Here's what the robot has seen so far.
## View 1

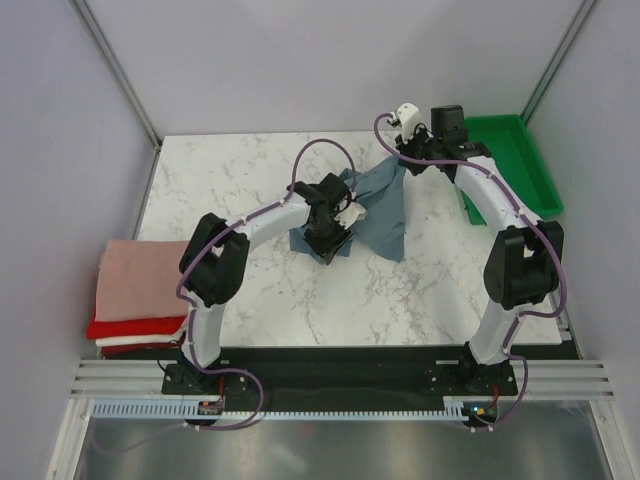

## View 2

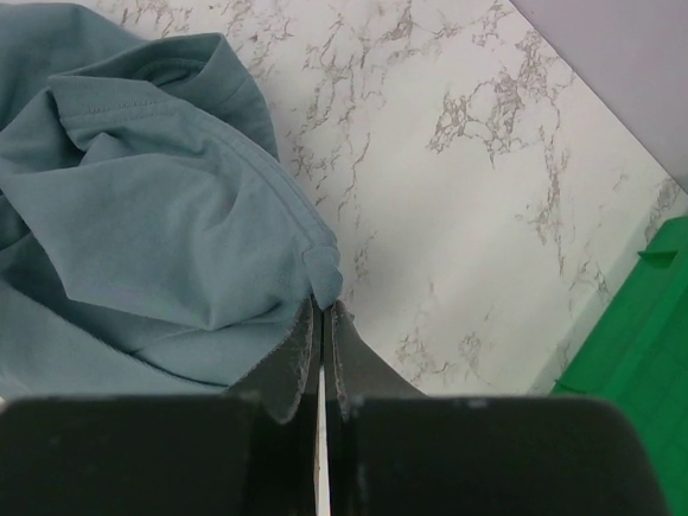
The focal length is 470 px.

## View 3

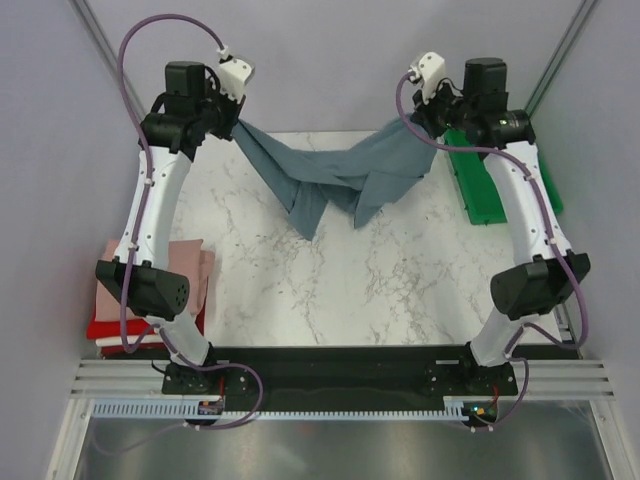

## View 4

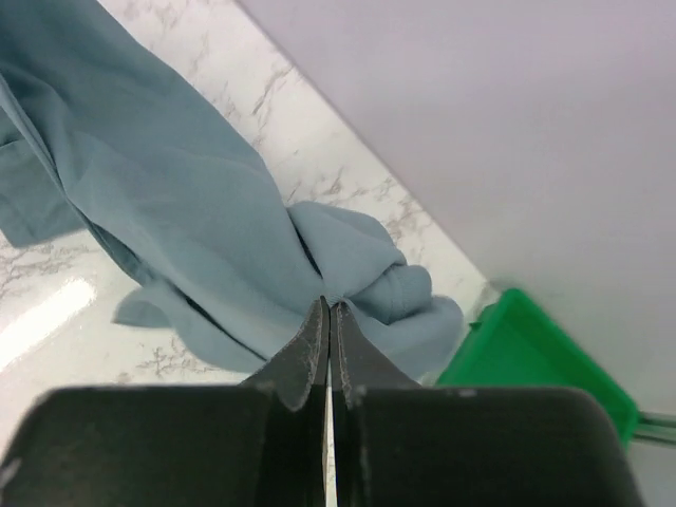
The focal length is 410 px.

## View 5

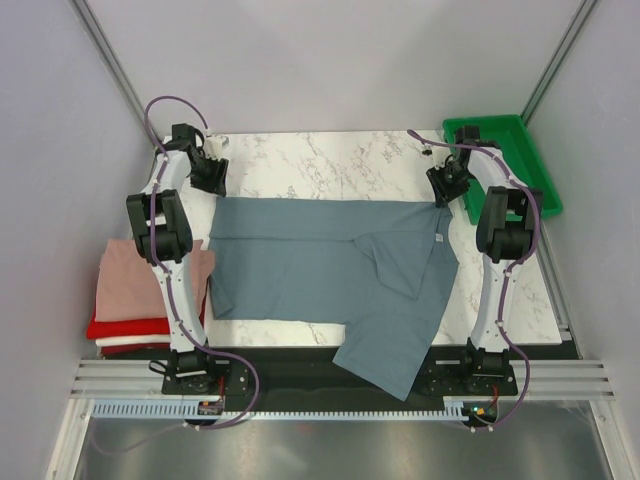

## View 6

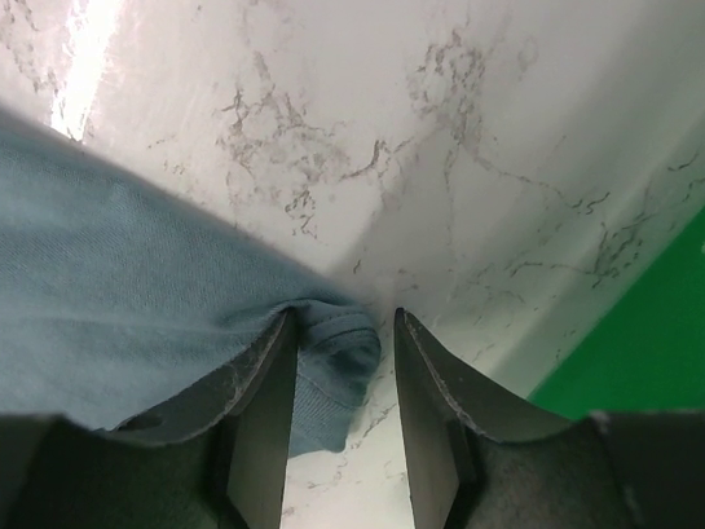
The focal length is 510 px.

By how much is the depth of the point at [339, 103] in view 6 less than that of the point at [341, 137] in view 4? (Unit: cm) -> 45.9 cm.
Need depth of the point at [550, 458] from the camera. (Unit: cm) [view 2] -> 3.2 cm.
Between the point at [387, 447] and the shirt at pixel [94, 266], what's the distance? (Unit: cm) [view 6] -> 11.5 cm.
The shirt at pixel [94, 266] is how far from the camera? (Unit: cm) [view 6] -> 14.0 cm.
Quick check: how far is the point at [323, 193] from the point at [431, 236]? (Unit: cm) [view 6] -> 3.2 cm.
